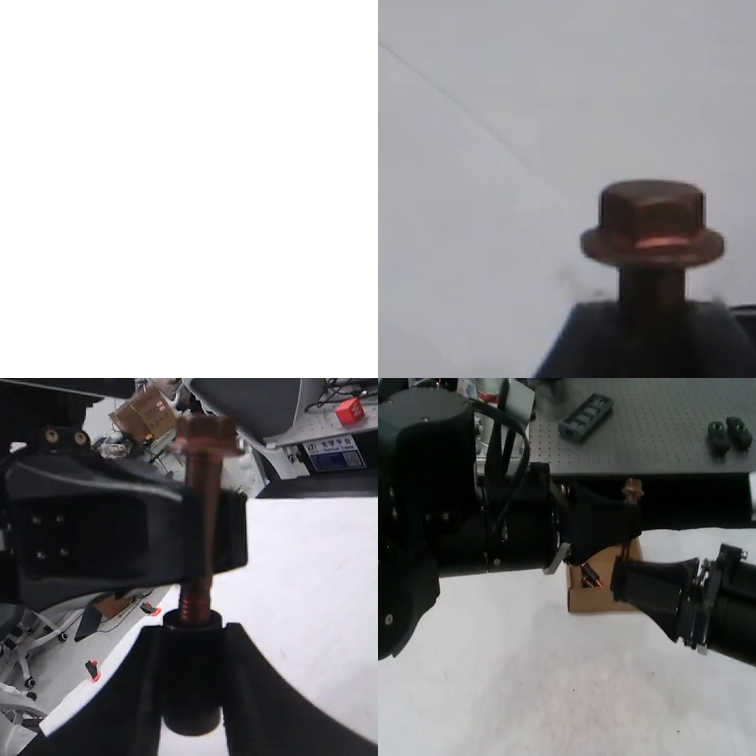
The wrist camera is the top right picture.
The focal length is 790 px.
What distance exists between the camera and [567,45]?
2.206 feet

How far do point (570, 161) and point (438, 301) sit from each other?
7.63 inches

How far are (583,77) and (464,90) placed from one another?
118mm

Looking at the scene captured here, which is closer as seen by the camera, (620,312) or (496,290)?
(620,312)

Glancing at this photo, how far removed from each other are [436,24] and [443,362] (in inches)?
12.51

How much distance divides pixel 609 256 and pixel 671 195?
1.2 cm

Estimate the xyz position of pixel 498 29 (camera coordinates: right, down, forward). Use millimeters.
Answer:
(-60, -139, 693)

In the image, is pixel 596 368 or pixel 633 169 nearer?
pixel 596 368

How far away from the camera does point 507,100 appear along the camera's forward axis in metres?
0.715

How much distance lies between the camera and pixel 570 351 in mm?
100

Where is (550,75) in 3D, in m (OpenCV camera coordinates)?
(-0.014, -0.099, 0.688)

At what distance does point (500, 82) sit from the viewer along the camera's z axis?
711 mm

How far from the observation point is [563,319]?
0.632 metres

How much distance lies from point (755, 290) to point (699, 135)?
0.144 metres

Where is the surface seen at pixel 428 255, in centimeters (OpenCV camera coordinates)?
(-10.1, 4.8, 60.6)

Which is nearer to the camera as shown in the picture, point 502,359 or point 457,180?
point 502,359

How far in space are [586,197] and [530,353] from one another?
0.179 meters

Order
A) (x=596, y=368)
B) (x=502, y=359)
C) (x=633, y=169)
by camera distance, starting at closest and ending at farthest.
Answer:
(x=596, y=368), (x=502, y=359), (x=633, y=169)

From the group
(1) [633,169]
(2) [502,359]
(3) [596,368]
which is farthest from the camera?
(1) [633,169]

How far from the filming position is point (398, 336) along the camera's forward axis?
1.749ft

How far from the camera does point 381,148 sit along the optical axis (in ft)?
2.197

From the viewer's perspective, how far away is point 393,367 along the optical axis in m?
0.513

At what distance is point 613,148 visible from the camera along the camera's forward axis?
691 millimetres
